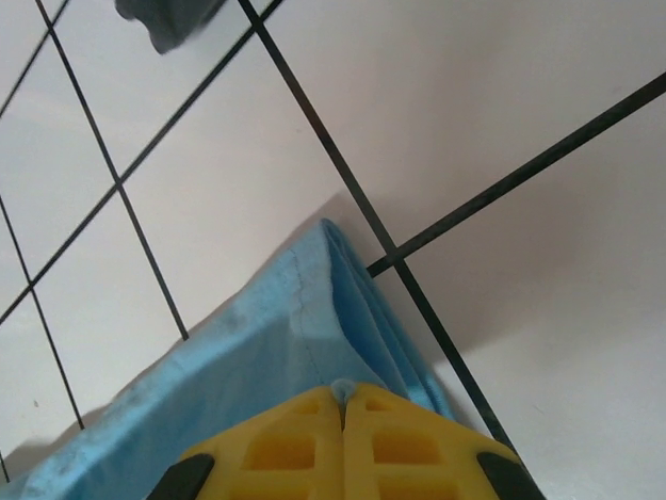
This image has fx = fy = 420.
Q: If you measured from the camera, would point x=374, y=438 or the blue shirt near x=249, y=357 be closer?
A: Point x=374, y=438, it seems.
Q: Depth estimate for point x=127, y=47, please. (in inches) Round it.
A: That's 8 inches.
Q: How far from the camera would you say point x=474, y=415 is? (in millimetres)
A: I'd say 122 millimetres.
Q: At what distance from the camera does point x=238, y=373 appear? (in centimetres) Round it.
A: Maybe 16 centimetres.
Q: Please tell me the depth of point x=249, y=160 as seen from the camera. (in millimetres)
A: 159 millimetres.
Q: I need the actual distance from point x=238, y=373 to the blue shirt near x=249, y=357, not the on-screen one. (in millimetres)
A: Somewhere around 10 millimetres.
